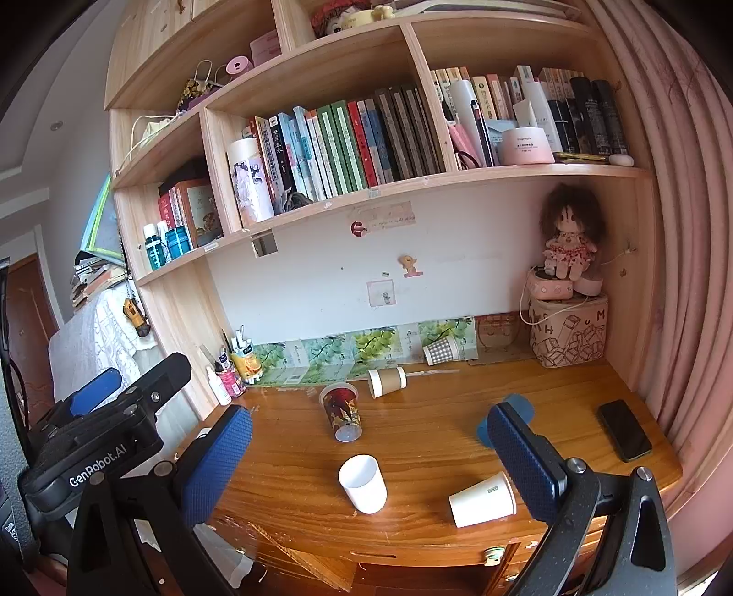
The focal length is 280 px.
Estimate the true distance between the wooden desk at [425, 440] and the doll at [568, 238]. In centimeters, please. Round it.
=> 54 cm
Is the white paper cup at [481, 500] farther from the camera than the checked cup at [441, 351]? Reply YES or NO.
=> NO
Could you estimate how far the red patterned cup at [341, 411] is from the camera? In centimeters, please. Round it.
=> 55 cm
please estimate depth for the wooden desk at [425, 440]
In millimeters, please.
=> 506 mm
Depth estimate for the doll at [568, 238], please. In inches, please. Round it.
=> 20 in
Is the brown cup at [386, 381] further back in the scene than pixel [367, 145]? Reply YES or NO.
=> YES
